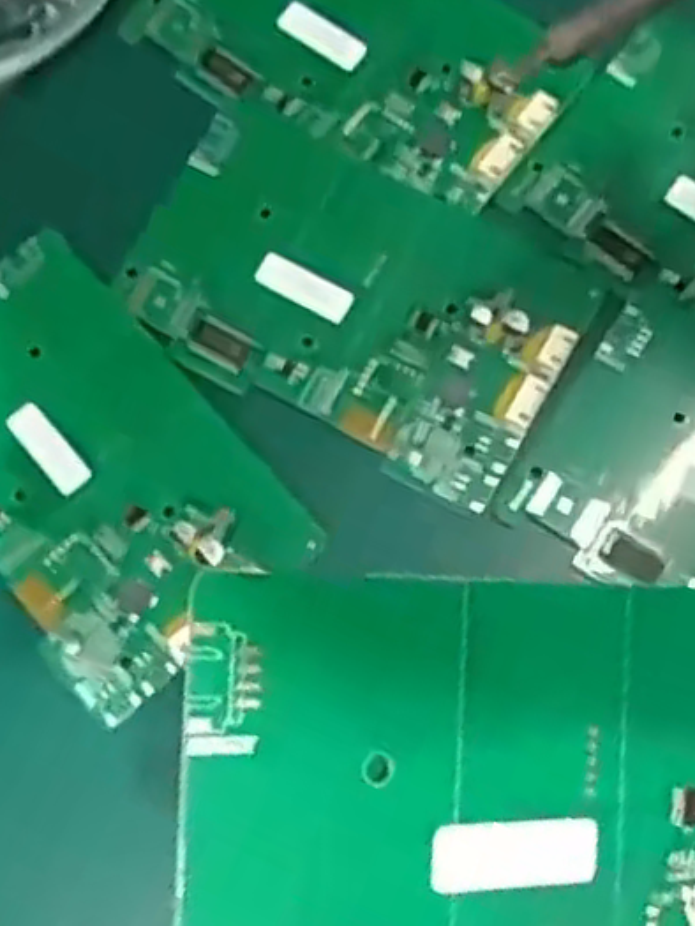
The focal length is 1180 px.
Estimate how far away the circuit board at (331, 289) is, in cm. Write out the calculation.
Endpoints: (159, 201), (546, 401)
Real size ≈ 13.0 cm
Size in the image = √((546 - 159)² + (401 - 201)²) = 436 px
Depth = focal length × real size / size in the image = 1180 × 13.0 / 436 = 35.2 cm
